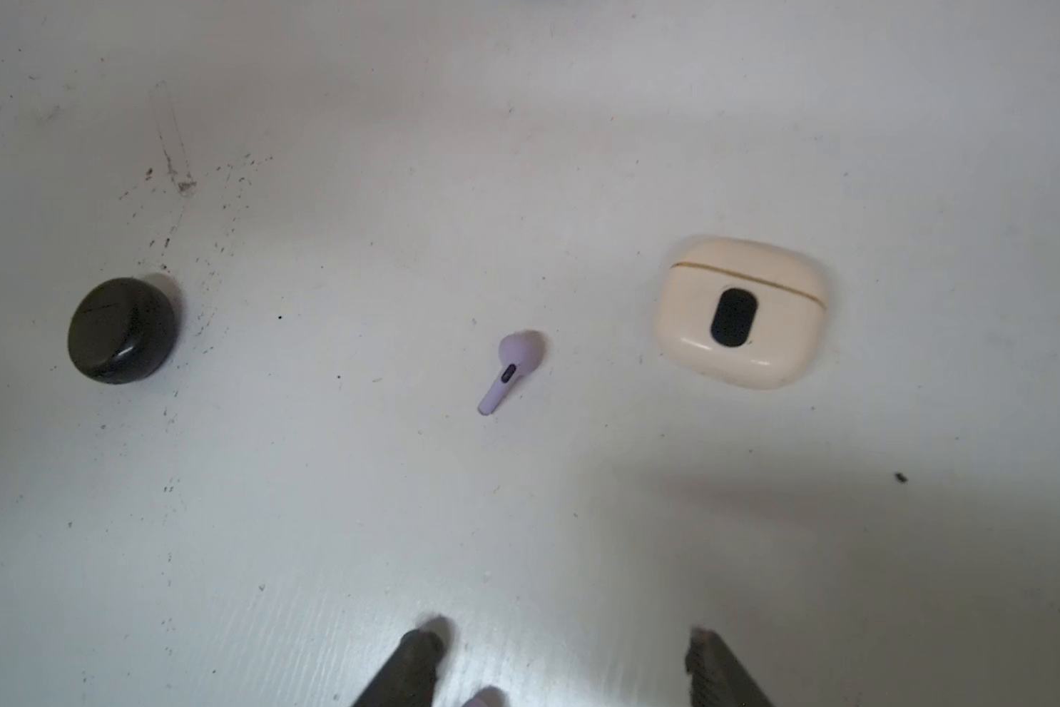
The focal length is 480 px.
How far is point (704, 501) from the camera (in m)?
0.17
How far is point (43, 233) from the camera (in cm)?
28.4
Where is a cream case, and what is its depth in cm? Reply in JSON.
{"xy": [742, 311], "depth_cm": 15.6}
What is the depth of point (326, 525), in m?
0.20
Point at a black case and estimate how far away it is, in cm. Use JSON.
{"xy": [123, 331], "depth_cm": 22.3}
